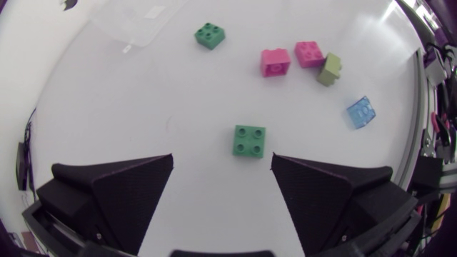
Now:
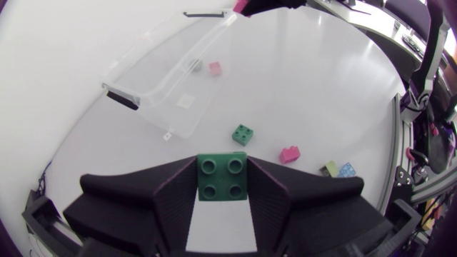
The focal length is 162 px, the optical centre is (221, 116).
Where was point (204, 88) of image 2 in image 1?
out of view
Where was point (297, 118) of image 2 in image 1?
[291, 26]
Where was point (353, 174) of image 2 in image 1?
[371, 116]
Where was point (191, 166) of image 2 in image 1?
on the gripper
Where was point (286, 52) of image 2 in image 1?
out of view
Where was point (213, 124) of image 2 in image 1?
[178, 29]
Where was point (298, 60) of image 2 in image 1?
out of view
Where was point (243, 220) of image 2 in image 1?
[194, 156]
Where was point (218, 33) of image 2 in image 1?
out of view
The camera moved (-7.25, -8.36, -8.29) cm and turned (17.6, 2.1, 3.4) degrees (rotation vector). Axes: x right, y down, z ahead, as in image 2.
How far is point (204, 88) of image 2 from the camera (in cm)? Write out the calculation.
Same point in image 1: out of view, so can't triangulate
Depth by eye ≈ 33.7 cm
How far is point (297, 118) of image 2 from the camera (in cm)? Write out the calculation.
Same point in image 1: (291, 26)
Lens distortion: too large to triangulate
Depth by eye ≈ 33.7 cm
